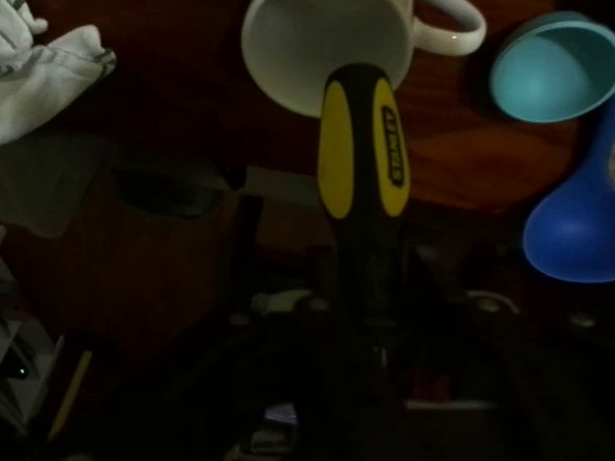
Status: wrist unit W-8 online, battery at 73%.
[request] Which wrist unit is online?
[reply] The wrist unit online is W-8.
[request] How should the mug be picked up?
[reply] Gently, by its handle or rim.
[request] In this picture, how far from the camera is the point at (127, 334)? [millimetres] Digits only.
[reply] 3203
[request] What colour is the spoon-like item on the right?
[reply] It is blue.
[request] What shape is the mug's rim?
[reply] The mug's rim is round.
